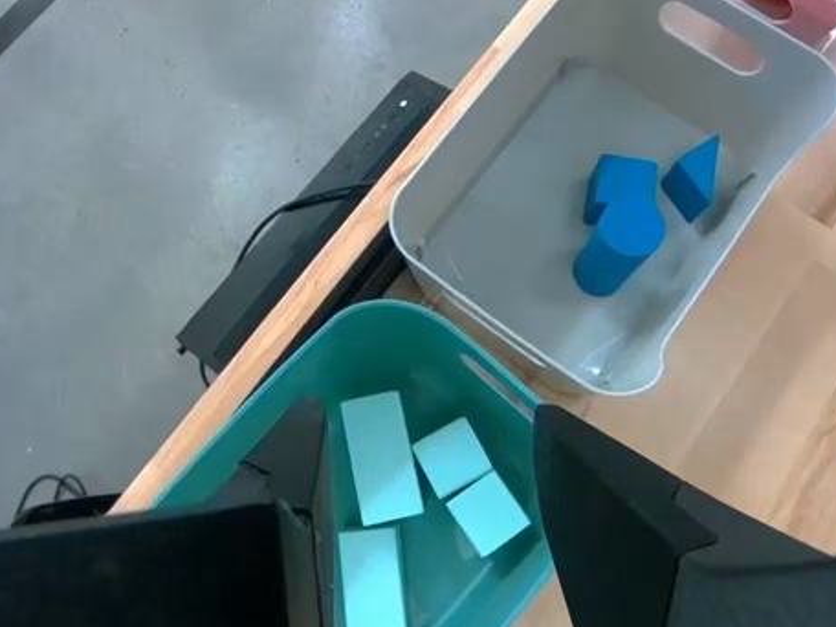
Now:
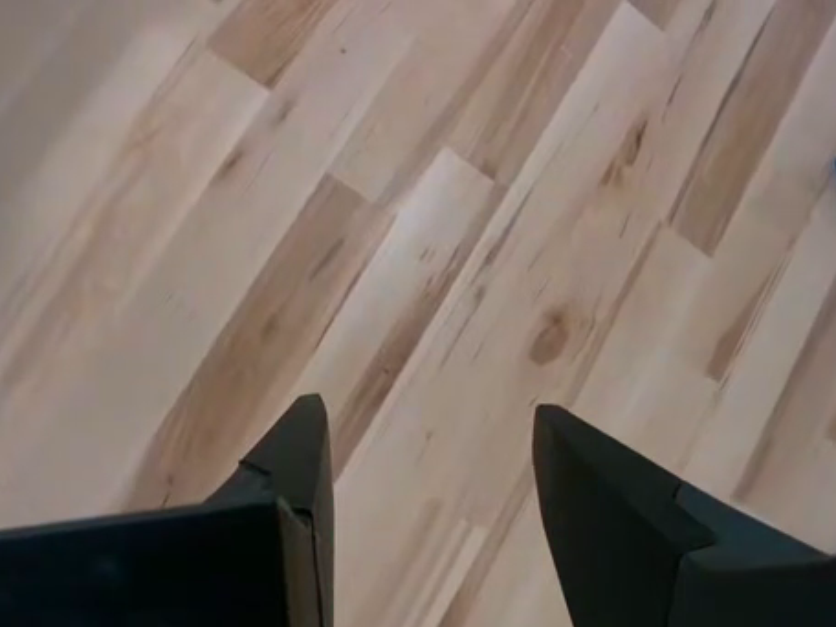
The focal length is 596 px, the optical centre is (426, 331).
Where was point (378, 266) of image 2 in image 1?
out of view
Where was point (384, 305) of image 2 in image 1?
out of view
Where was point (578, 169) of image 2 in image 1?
out of view
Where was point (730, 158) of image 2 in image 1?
out of view
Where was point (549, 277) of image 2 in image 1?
out of view
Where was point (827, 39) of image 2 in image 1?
out of view
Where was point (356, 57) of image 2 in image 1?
out of view
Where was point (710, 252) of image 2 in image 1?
out of view
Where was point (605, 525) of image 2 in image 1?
on the gripper
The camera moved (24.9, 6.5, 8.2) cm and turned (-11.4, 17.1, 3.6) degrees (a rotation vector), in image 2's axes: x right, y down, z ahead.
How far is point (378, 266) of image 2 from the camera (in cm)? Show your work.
Match in image 1: out of view, so can't triangulate
Estimated depth ≈ 30.8 cm
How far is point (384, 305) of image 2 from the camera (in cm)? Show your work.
Match in image 1: out of view, so can't triangulate
Estimated depth ≈ 30.8 cm
